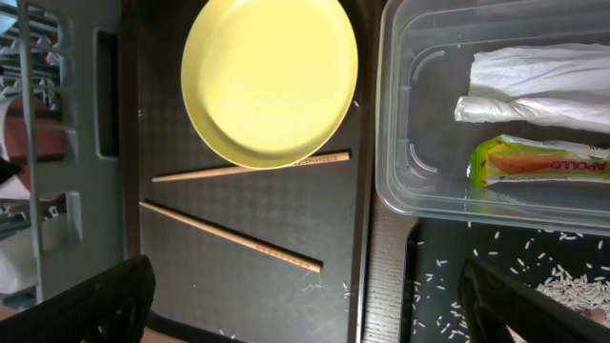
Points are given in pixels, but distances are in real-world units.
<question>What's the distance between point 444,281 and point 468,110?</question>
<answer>149mm</answer>
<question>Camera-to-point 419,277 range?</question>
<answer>279mm</answer>
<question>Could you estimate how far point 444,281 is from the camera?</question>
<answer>272mm</answer>
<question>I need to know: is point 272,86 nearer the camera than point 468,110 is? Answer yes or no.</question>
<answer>no</answer>
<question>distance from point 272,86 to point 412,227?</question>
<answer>190mm</answer>
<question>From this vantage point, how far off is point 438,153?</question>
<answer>264mm</answer>
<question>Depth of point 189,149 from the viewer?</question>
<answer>355mm</answer>
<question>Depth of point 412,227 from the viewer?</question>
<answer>277mm</answer>
